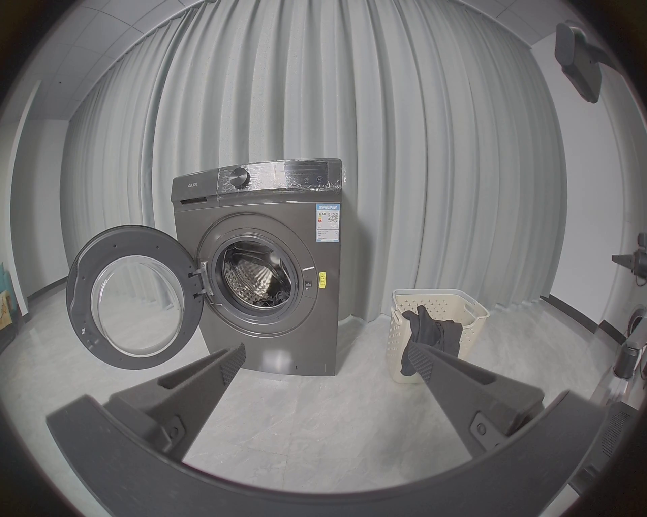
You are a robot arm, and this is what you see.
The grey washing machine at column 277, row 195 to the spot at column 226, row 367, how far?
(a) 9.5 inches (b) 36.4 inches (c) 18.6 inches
(c) 18.6 inches
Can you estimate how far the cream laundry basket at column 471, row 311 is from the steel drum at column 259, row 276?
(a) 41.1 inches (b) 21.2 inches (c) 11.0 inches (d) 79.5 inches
(a) 41.1 inches
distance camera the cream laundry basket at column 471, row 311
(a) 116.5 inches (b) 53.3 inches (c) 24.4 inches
(c) 24.4 inches
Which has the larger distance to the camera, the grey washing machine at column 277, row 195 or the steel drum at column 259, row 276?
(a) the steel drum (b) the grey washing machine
(a) the steel drum
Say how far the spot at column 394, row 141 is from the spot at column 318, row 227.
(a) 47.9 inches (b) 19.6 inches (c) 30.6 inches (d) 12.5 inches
(c) 30.6 inches
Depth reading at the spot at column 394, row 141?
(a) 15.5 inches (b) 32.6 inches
(b) 32.6 inches
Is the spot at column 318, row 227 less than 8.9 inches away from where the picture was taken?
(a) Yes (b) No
(b) No
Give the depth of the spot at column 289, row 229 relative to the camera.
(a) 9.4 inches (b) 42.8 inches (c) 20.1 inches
(c) 20.1 inches
